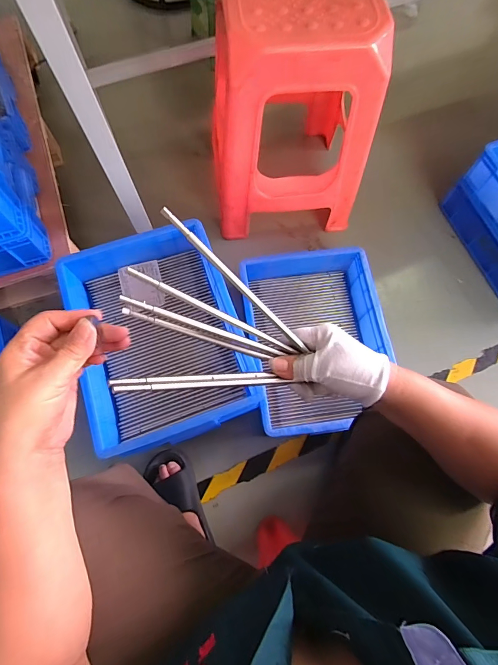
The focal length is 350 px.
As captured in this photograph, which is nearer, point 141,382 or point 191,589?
point 141,382

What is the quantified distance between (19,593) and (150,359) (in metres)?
0.487

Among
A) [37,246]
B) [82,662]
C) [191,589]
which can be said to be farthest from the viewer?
[37,246]

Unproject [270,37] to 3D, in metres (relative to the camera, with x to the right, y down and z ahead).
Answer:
(0.034, -0.468, 0.550)

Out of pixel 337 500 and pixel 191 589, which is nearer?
pixel 191 589

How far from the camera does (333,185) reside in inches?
31.73

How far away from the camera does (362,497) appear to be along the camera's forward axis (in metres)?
0.448

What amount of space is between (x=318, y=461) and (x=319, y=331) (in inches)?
20.42

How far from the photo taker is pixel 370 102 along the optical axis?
2.084 feet

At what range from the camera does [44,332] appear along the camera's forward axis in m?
0.298

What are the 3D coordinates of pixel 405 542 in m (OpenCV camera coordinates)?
(0.183, 0.245, 0.405)

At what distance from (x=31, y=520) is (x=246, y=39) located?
68.6 cm

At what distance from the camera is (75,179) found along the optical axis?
1050 mm

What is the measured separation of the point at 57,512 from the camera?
0.957 feet

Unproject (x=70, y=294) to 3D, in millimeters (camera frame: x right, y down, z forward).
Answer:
(-355, -75, 687)

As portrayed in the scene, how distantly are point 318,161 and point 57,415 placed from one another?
1.068 m

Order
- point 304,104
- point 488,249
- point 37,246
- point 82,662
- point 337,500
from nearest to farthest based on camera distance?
point 82,662
point 337,500
point 37,246
point 488,249
point 304,104

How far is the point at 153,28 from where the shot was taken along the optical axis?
1278 millimetres

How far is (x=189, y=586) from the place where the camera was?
39.5 cm

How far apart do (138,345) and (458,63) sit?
1355 millimetres

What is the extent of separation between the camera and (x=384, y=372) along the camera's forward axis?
32.7 centimetres

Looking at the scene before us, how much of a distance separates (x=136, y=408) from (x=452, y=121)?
120.7cm

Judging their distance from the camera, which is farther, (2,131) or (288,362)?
(2,131)
